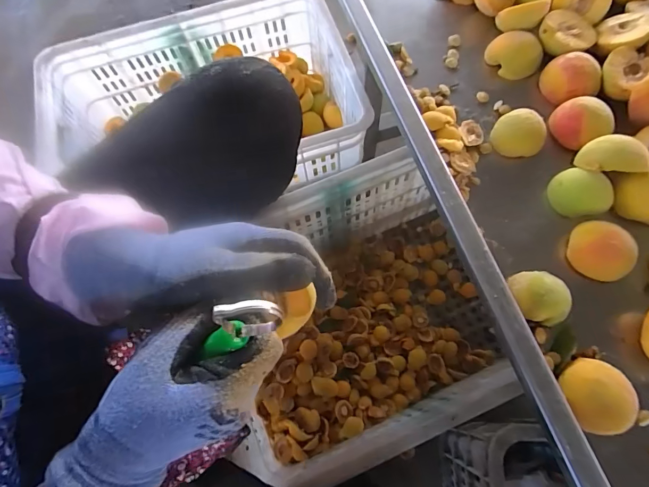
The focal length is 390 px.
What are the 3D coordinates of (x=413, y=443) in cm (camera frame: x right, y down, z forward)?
(10.1, 22.8, 44.1)

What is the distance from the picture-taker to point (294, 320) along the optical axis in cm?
26.6

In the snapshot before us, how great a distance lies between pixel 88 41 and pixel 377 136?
570 millimetres

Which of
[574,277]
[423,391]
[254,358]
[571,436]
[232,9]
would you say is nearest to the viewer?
[254,358]

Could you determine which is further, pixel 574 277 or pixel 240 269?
pixel 574 277

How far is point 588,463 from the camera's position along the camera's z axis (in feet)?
0.894

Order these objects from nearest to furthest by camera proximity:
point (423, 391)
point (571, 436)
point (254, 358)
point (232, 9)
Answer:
point (254, 358), point (571, 436), point (423, 391), point (232, 9)

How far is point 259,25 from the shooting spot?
30.86 inches

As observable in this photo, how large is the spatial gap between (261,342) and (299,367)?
45.1cm

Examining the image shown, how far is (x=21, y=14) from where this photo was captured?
127.4cm

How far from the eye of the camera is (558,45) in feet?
1.444

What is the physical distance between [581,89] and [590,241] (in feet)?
0.585

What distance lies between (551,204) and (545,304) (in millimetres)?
118

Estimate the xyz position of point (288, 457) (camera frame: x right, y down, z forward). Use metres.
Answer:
(-0.057, 0.342, 0.616)

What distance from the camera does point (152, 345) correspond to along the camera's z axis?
0.738ft

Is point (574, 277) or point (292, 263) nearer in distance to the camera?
point (292, 263)

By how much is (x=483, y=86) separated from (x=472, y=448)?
0.473 m

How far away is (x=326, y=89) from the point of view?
85.2 cm

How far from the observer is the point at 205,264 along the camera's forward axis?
0.768ft

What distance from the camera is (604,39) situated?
438 millimetres

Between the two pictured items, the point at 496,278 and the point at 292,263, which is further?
the point at 496,278

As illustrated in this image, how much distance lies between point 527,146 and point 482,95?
0.088 m

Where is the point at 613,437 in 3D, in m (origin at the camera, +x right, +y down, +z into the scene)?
(0.235, 0.158, 0.314)
